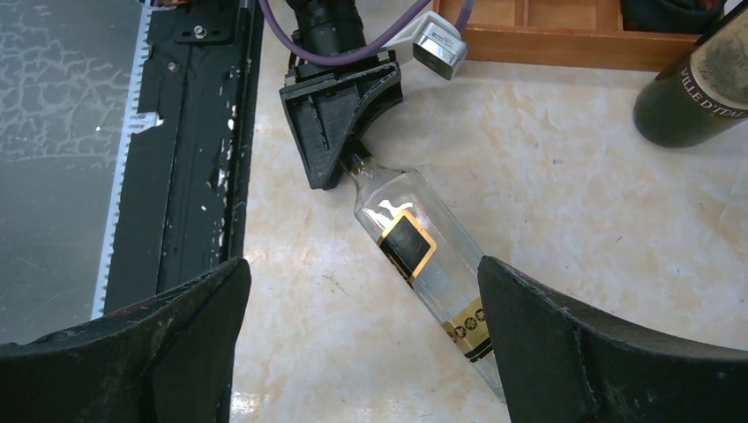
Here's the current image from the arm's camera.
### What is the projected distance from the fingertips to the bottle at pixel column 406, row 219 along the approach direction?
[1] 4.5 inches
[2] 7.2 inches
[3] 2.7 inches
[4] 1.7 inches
1

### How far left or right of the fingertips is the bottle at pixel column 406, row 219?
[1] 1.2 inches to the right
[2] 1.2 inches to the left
1

